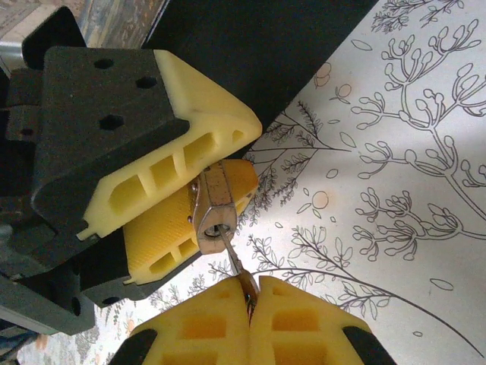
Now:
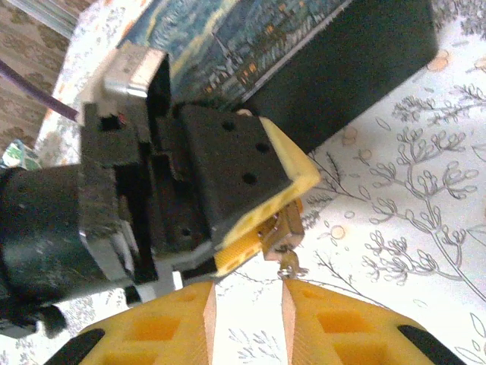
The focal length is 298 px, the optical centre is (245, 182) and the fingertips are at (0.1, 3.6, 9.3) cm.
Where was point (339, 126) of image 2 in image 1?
[314, 69]
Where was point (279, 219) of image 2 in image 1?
[198, 190]
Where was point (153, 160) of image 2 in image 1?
out of view
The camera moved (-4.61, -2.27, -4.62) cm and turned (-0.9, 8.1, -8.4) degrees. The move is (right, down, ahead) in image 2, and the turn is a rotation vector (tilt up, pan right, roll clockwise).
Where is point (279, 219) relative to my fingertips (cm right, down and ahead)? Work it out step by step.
In image 1: (198, 190)
Lens distortion: small
Corrected for the turn = (198, 190) rotated by (0.9, -8.1, 8.4) degrees = (153, 175)
Disparity in x = 153 − 279 = -126 px
Pixels from centre = 153 − 245 = -92 px
Depth = (focal length × move right − pixels from centre × move ahead) ÷ disparity = (298 × (-4.61) − (-92) × (-4.62)) ÷ (-126) = (-1373.78 − 425.04) ÷ (-126) = -1798.82 ÷ (-126) = 14.3 cm
Right of the camera = (x − centre x) × depth ÷ focal length = (279 − 245) × 14.3 ÷ 298 = 1.6 cm
Down from the camera = (y − centre y) × depth ÷ focal length = (219 − 182) × 14.3 ÷ 298 = 1.8 cm
From the fingertips = (right, down, depth) − fingertips = (1.6, 1.8, 14.3) − (0.1, 3.6, 9.3) = (1.5, -1.8, 5.0) cm
Between the fingers? no
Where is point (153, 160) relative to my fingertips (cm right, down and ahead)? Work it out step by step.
In image 1: out of view, so can't triangulate
Depth by eye ≈ 11.2 cm
Right of the camera = (x − centre x) × depth ÷ focal length = (153 − 245) × 11.2 ÷ 298 = -3.5 cm
Down from the camera = (y − centre y) × depth ÷ focal length = (160 − 182) × 11.2 ÷ 298 = -0.8 cm
From the fingertips = (right, down, depth) − fingertips = (-3.5, -0.8, 11.2) − (0.1, 3.6, 9.3) = (-3.6, -4.4, 1.9) cm
Between the fingers? no
